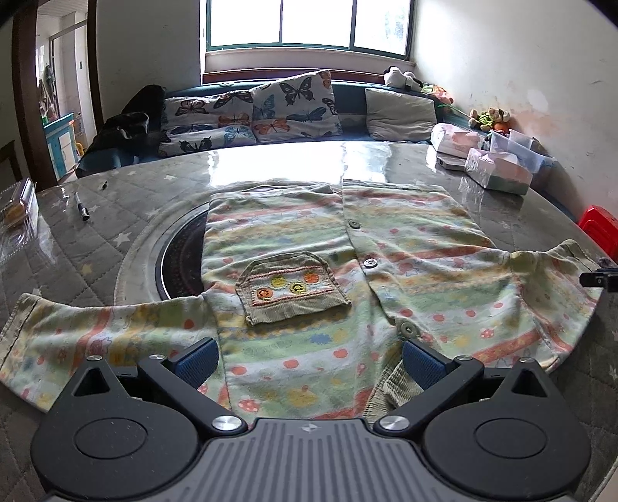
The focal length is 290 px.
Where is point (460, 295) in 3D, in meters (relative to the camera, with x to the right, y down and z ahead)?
(0.133, 0.021, 0.232)

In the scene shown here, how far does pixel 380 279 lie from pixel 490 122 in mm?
2125

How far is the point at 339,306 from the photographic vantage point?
0.223 meters

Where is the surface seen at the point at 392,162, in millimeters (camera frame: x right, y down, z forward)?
(154, -207, 499)

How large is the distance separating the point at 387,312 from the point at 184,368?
14.8 cm

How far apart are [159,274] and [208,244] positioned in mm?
58

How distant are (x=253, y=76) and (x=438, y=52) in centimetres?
173.1

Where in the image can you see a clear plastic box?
(17, 212)

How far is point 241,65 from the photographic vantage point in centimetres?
198.7

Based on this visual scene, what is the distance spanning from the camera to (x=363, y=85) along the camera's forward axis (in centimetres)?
180.2

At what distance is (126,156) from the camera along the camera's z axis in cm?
114.8

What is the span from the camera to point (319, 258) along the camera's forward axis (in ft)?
0.855

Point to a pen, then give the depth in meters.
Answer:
(80, 207), 0.328 meters

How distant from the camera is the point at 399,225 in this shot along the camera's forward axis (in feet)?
1.031

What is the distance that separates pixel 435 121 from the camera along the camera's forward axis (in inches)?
72.87

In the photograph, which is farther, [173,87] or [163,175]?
[173,87]

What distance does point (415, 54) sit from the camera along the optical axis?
220.8 centimetres

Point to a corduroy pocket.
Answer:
(291, 291)

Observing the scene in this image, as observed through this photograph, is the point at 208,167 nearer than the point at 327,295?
No

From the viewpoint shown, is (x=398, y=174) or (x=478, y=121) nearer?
(x=398, y=174)
